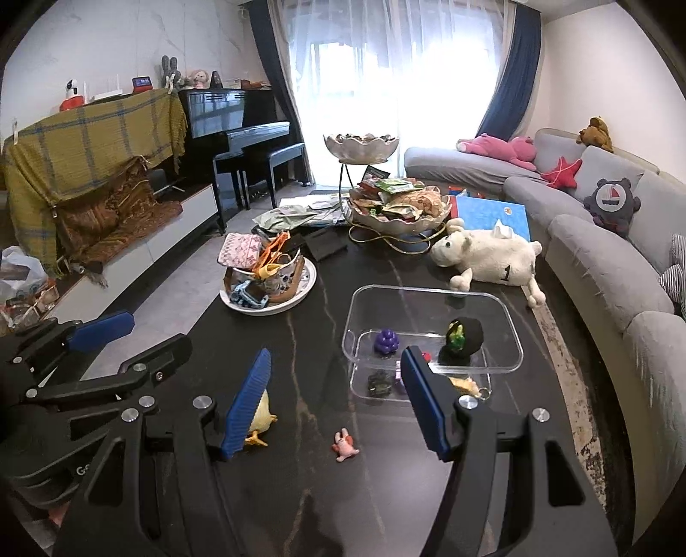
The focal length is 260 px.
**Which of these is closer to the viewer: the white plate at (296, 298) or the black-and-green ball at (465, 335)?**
The black-and-green ball

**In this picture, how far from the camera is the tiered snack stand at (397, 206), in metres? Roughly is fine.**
0.60 m

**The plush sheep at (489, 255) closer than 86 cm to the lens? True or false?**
True

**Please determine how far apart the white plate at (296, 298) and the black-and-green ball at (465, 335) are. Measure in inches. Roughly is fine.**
12 in

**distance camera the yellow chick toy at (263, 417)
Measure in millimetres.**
282 mm

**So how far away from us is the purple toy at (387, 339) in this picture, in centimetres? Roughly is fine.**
39 cm

